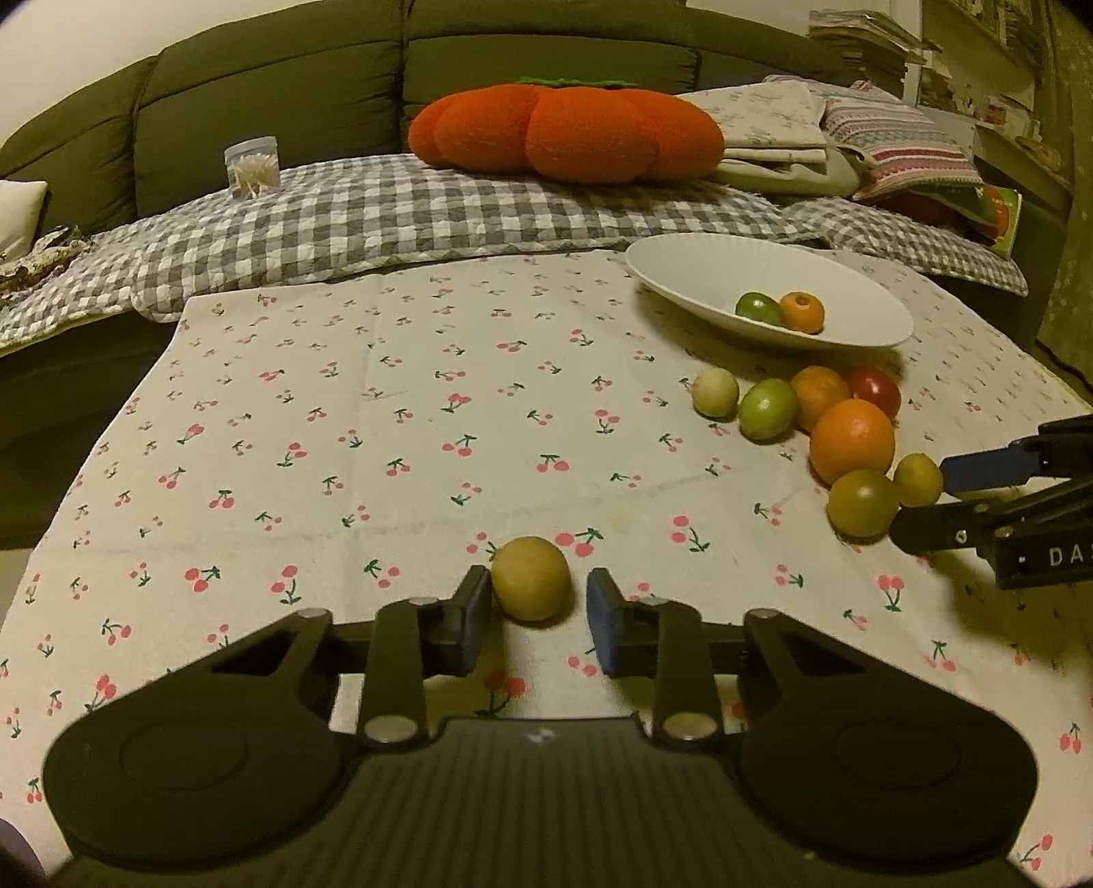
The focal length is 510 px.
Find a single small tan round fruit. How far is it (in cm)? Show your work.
Location: (531, 578)
Endpoints: (523, 537), (540, 624)
Span in the image = sqrt((540 - 523)^2 + (624 - 537)^2) = 89 px
Actual span ≈ 2.8 cm
Distance = focal length * actual span / span in the image = 510 * 2.8 / 89 = 16.0 cm
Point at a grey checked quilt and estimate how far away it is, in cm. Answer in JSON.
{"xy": [410, 212], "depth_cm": 40.6}
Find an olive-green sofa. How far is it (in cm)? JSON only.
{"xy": [274, 89], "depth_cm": 66.6}
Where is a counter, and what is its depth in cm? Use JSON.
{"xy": [410, 410], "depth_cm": 25.1}
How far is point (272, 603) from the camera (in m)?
0.16
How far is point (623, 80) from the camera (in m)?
0.77
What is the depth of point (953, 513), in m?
0.14
